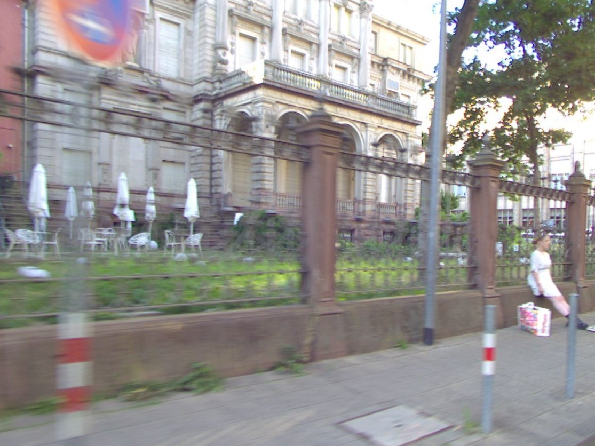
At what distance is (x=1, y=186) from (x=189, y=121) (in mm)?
20038

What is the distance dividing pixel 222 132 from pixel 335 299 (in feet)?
7.00

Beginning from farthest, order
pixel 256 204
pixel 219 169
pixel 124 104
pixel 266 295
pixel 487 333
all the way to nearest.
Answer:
pixel 219 169 > pixel 487 333 > pixel 266 295 > pixel 256 204 > pixel 124 104

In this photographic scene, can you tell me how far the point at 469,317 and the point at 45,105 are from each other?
233 inches

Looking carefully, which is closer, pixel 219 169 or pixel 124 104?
pixel 124 104

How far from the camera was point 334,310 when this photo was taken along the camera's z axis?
5.73 metres

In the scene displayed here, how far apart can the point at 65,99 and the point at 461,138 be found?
10.3m

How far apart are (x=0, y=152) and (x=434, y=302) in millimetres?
21932

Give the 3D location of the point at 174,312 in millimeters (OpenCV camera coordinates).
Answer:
(-1217, 855, 5240)

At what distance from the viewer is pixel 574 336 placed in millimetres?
7472

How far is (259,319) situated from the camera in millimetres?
5060

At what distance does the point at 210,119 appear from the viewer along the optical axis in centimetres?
501

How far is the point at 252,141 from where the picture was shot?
5273 millimetres

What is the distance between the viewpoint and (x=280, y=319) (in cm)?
525

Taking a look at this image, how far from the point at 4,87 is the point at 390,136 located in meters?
4.31

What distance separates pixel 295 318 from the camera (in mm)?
5374

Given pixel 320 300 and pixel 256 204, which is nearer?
pixel 256 204

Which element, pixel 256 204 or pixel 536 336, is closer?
pixel 256 204

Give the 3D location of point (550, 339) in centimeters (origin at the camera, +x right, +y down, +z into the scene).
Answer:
(351, 154, 724)

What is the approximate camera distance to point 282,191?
96.7 feet

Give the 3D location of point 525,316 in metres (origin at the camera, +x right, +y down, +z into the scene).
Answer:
(3.48, 1.37, 8.01)

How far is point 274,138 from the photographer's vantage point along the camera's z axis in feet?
17.8

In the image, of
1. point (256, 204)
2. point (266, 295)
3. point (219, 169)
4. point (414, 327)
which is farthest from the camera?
point (219, 169)
